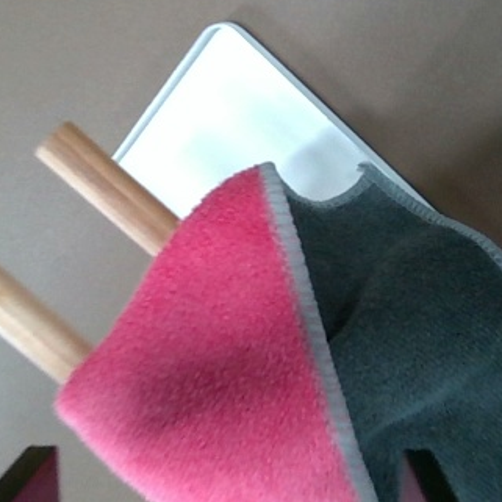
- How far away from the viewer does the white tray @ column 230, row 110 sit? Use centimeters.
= 27.1
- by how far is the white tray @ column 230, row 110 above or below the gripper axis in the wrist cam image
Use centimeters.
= 10.8 up
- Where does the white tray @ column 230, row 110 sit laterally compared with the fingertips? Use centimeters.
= 0.7 to the left
